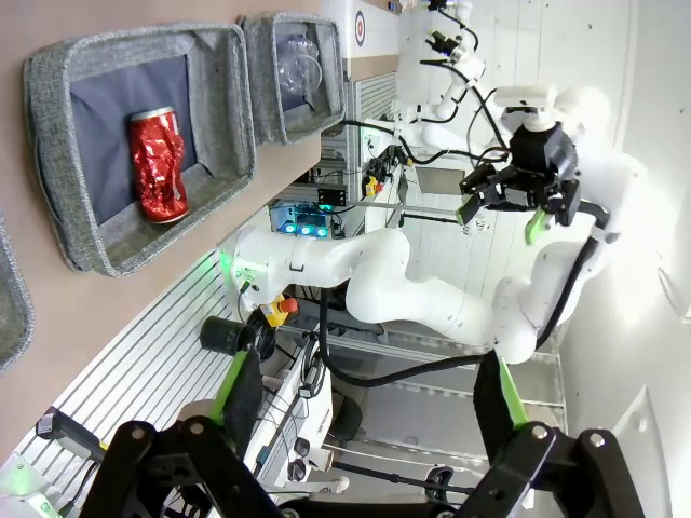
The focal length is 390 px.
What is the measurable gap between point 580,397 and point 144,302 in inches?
140.48

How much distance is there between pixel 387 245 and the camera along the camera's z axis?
84.1cm

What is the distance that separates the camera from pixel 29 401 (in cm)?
27.9

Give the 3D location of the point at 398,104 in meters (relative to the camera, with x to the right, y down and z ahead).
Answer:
(0.378, -1.237, 2.847)

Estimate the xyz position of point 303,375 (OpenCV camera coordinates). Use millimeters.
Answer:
(-141, 339, 1157)

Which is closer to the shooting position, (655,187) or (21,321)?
(21,321)

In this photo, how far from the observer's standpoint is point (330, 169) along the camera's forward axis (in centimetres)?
201.5

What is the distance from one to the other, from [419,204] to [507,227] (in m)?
0.843

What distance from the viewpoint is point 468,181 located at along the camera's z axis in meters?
0.483

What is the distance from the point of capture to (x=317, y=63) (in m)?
0.741

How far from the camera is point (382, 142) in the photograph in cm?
197.1

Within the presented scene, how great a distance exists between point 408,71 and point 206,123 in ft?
9.458

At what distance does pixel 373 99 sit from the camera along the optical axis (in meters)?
2.009

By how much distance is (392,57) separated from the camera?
2.311 metres

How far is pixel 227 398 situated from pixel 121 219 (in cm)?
37.3

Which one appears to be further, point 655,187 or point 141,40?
point 655,187

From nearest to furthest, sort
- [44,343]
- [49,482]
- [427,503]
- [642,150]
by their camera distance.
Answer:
[427,503] < [44,343] < [49,482] < [642,150]
